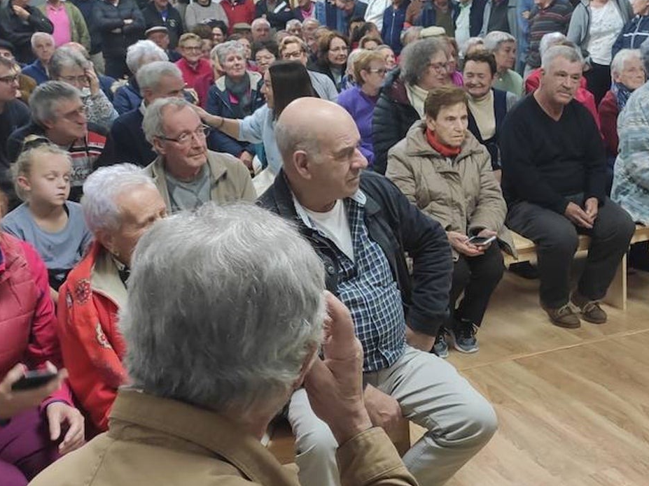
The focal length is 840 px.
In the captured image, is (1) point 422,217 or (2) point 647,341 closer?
(1) point 422,217

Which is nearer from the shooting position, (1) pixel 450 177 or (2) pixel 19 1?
(1) pixel 450 177

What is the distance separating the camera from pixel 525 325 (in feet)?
12.6

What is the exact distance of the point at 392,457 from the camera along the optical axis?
1.33 metres

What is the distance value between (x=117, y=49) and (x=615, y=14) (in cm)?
461

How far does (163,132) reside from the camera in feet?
9.89

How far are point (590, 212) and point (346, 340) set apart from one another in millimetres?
2721

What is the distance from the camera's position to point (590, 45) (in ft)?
23.3

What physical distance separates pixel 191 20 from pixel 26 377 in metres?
9.43

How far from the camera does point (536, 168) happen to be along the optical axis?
12.9 feet

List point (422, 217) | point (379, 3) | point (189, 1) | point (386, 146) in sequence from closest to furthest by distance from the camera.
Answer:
point (422, 217), point (386, 146), point (379, 3), point (189, 1)

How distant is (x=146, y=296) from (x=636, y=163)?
11.1 feet

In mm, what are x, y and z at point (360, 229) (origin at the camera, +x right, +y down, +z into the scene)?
(99, -38, 2290)

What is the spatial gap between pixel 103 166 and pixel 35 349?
1.73m

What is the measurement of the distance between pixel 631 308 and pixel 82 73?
10.1 ft

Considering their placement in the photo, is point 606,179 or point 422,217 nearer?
point 422,217

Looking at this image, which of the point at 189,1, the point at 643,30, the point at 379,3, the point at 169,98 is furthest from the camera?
the point at 189,1

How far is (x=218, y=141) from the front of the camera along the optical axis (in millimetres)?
4752

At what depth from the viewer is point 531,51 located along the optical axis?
7.46m

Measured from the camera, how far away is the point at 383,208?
2392 mm

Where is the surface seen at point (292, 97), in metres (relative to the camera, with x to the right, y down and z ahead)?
(-0.16, -0.71, 4.09)

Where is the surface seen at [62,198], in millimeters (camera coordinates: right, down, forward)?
(-883, -151, 2808)

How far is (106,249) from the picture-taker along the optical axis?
7.05 feet
